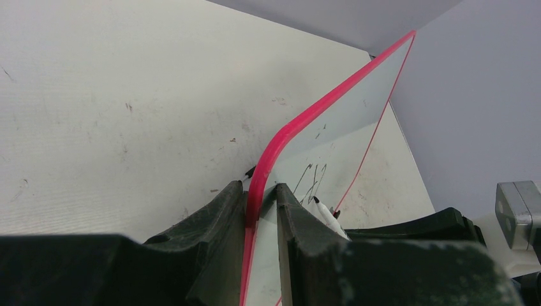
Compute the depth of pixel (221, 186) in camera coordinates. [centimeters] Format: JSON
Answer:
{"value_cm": 39.5}
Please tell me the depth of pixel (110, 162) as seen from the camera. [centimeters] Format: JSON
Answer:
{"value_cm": 31.4}
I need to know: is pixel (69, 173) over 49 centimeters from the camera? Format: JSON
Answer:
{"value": false}
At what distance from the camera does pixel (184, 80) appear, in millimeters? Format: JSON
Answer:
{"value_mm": 418}
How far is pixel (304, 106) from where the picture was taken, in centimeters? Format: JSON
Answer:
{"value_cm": 59.0}
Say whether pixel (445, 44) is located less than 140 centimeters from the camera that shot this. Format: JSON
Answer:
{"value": true}
